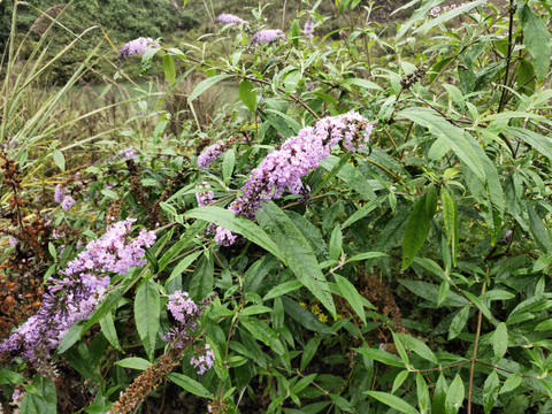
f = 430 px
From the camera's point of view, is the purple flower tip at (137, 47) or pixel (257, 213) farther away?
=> the purple flower tip at (137, 47)
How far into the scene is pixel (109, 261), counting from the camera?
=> 62.7 cm
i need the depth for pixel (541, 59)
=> 71.1 cm
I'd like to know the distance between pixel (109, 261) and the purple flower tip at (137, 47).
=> 62.7 cm
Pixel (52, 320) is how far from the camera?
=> 69.5 cm
